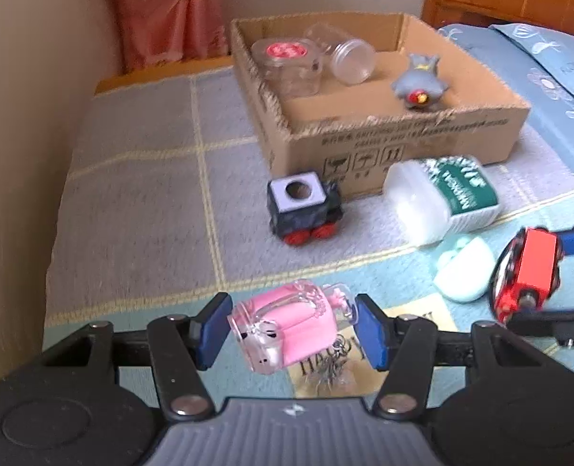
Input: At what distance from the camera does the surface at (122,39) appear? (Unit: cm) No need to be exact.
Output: Estimated at 69 cm.
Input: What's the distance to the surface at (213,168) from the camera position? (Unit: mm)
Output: The camera is 310 mm from the surface at (213,168).
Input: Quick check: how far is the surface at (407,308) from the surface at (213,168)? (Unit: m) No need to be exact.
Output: Looks like 0.20 m.
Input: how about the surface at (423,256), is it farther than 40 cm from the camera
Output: No
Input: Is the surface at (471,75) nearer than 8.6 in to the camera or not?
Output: No
